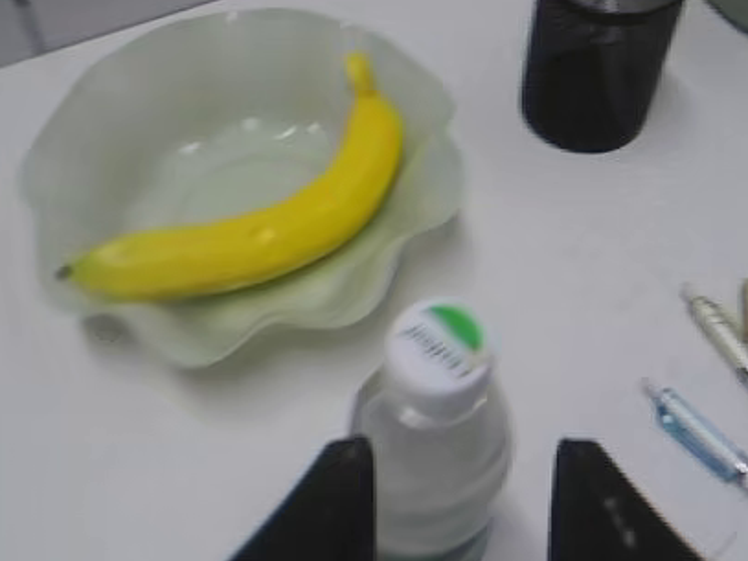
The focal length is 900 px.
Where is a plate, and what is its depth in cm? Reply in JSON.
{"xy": [212, 116], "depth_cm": 51.2}
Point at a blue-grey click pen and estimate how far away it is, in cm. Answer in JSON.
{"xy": [677, 416], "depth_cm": 41.9}
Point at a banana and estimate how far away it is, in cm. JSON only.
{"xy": [261, 245], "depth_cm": 43.5}
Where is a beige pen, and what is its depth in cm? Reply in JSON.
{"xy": [710, 315], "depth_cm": 45.0}
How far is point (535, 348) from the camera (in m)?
0.444
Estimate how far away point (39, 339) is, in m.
0.442
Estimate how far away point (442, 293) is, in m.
0.463
